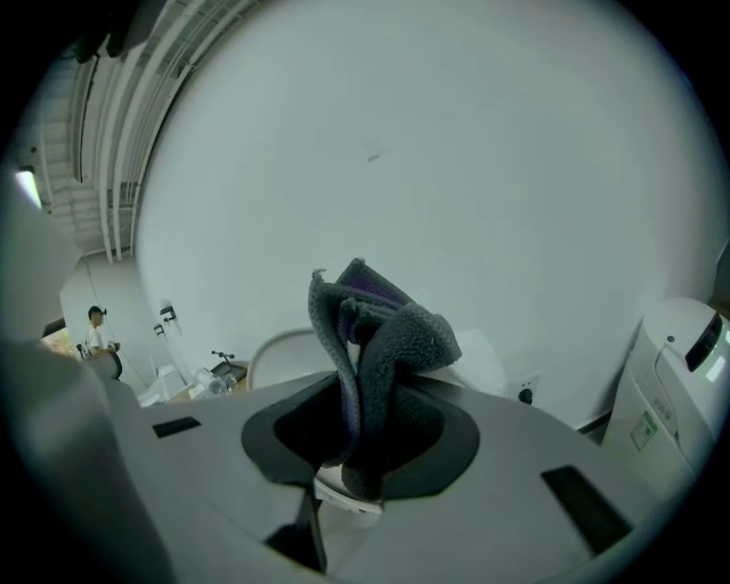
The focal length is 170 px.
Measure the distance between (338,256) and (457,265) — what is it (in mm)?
237

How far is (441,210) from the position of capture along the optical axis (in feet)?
0.91

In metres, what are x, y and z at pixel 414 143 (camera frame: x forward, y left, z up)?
(0.257, -0.093, 0.269)

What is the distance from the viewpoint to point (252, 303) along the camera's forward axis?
47.3 centimetres

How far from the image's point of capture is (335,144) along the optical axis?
298mm

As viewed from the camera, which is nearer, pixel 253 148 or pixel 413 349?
pixel 413 349

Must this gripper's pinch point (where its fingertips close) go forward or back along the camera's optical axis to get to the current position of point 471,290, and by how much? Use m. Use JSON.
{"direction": "forward", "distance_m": 0.186}

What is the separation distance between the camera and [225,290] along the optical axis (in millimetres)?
506

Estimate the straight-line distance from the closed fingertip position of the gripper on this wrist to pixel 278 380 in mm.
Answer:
131

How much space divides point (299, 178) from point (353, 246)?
208mm

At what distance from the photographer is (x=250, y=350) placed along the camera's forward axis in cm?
53.6

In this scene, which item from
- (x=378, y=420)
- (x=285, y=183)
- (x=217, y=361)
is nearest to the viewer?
(x=378, y=420)

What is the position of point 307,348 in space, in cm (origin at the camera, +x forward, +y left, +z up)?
(15.3, 5.4, -5.7)

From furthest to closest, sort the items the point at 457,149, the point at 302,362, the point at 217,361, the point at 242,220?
the point at 217,361 > the point at 242,220 > the point at 457,149 > the point at 302,362

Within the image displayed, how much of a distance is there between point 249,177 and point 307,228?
0.27 meters

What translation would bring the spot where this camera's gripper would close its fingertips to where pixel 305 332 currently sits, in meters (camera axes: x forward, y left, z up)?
(0.045, 0.048, 0.012)

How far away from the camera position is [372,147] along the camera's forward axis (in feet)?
0.92

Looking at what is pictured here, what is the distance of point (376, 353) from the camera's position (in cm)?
8.6

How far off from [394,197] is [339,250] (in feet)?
0.49

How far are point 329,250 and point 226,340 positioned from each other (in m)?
0.60

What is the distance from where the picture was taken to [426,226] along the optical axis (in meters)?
0.29

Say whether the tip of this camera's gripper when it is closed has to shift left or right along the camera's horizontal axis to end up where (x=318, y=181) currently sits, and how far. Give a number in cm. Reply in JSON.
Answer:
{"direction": "left", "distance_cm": 9.1}

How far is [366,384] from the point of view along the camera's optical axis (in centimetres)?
8.5

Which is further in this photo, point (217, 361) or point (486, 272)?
point (217, 361)

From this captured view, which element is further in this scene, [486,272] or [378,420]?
[486,272]

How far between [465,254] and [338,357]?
0.960 feet

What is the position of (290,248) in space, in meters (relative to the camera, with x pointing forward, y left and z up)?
(0.387, 0.178, 0.095)
